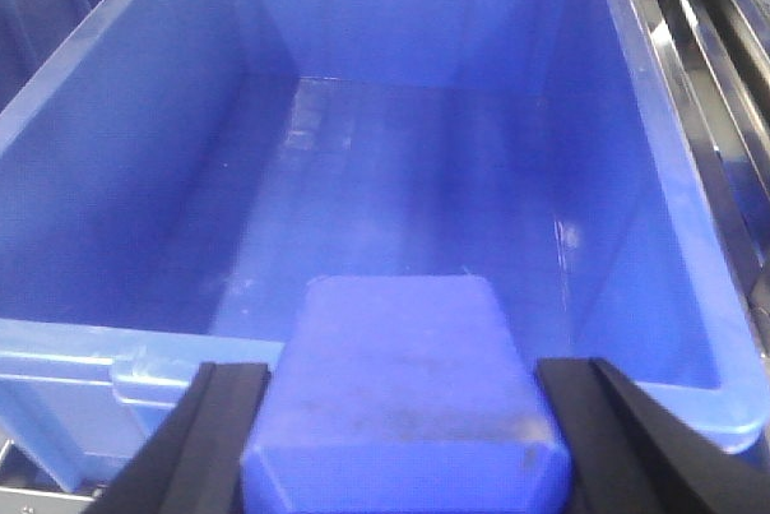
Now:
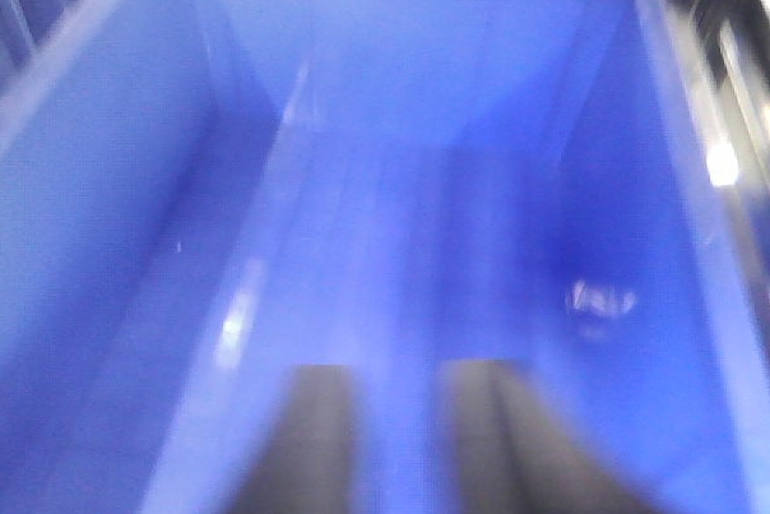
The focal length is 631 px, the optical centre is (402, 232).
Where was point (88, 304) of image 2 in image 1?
[155, 189]
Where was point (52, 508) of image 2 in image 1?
hidden
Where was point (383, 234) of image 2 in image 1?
[392, 151]
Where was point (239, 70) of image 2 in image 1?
[263, 30]
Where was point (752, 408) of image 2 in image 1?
[671, 158]
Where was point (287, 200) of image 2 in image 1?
[310, 131]
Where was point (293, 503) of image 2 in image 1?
on the gripper
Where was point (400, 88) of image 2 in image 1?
[400, 35]
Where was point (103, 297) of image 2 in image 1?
[166, 189]
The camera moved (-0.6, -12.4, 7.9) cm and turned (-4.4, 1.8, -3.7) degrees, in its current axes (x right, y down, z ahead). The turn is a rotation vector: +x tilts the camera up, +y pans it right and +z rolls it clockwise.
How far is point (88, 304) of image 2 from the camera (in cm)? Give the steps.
In image 1: (155, 189)
Lens distortion: small
Corrected for the turn = (155, 189) rotated by (4.4, -1.8, 3.7) degrees = (134, 122)
Shift in y = 122 - 304 = -182 px
Pixels from centre = 122 - 232 = -110 px
Depth = (focal length · move down - pixels from centre · move ahead) / shift = (631 · (-12.4) - (-110) · 7.9) / (-182) = (-7824.4 - (-869)) / (-182) = -6955.4 / (-182) = 38.2 cm
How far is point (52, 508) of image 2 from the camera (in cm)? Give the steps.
In image 1: hidden, so can't triangulate
Depth by eye ≈ 35.0 cm
